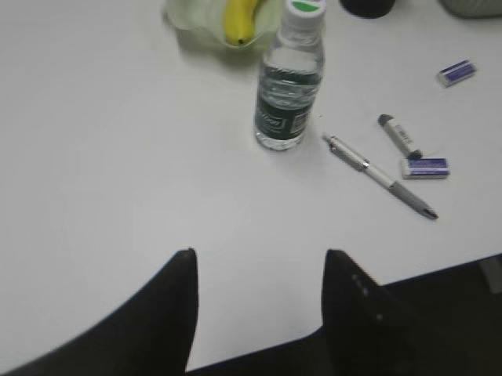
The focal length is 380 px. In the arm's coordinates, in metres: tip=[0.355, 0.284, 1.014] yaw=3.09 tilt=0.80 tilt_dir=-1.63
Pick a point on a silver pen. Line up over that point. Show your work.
Silver pen: at (339, 148)
Where the gripper would land: (249, 330)
Gap right in the image ≈ 0.094 m
Gap up in the image ≈ 0.184 m
Image right, in the arm's axes = (cos(yaw), sin(yaw)) = (cos(3.09), sin(3.09)) = (-0.999, 0.052)
Image up, in the arm's axes = (-sin(yaw), cos(yaw)) = (-0.052, -0.999)
Move = gap right × image right + gap up × image up = 0.094 × (-0.999, 0.052) + 0.184 × (-0.052, -0.999) = (-0.103, -0.179) m
Target = tip + move = (0.355, 0.284) + (-0.103, -0.179) = (0.252, 0.105) m
Length of the move = √((-0.103)² + (-0.179)²) = 0.207 m
Lined up to begin with (within 0.02 m)? 0.207 ≥ 0.02, so no
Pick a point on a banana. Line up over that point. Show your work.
Banana: at (238, 19)
Where the gripper would land: (249, 330)
Gap right in the image ≈ -0.019 m
Gap up in the image ≈ 0.324 m
Image right, in the arm's axes = (cos(yaw), sin(yaw)) = (cos(3.09), sin(3.09)) = (-0.999, 0.052)
Image up, in the arm's axes = (-sin(yaw), cos(yaw)) = (-0.052, -0.999)
Move = gap right × image right + gap up × image up = -0.019 × (-0.999, 0.052) + 0.324 × (-0.052, -0.999) = (0.002, -0.325) m
Target = tip + move = (0.355, 0.284) + (0.002, -0.325) = (0.357, -0.041) m
Length of the move = √(0.002² + (-0.325)²) = 0.325 m
Lined up to begin with (within 0.02 m)? 0.325 ≥ 0.02, so no
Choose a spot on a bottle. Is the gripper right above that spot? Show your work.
Bottle: at (292, 66)
Where the gripper would land: (249, 330)
Gap right in the image ≈ 0.030 m
Gap up in the image ≈ 0.195 m
Image right, in the arm's axes = (cos(yaw), sin(yaw)) = (cos(3.09), sin(3.09)) = (-0.999, 0.052)
Image up, in the arm's axes = (-sin(yaw), cos(yaw)) = (-0.052, -0.999)
Move = gap right × image right + gap up × image up = 0.030 × (-0.999, 0.052) + 0.195 × (-0.052, -0.999) = (-0.040, -0.193) m
Target = tip + move = (0.355, 0.284) + (-0.040, -0.193) = (0.315, 0.091) m
Length of the move = √((-0.040)² + (-0.193)²) = 0.197 m
Lined up (within 0.02 m)? 0.197 ≥ 0.02, so no
